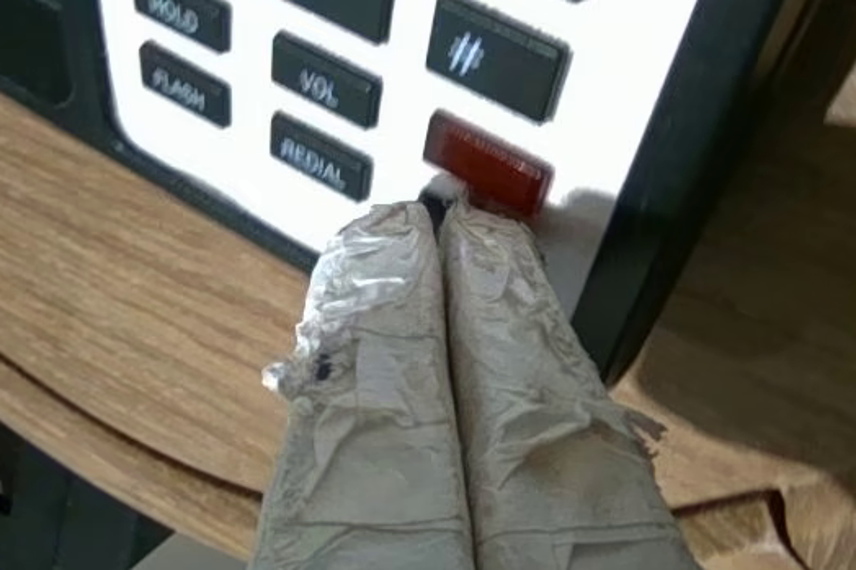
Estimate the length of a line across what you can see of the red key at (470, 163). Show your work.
Actual size ≈ 1.5 cm
Endpoints: (425, 141), (545, 201)
Apparent size = √((545 − 425)² + (201 − 141)²) = 134 px
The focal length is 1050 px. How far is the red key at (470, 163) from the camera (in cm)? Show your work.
Distance = focal length × actual size ÷ apparent size = 1050 × 1.5 ÷ 134 = 11.8 cm
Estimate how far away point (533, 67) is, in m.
0.106
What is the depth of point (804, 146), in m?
0.131
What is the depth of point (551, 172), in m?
0.113
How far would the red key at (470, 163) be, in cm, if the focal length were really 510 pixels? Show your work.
Distance = focal length × actual size ÷ apparent size = 510 × 1.5 ÷ 134 = 5.7 cm
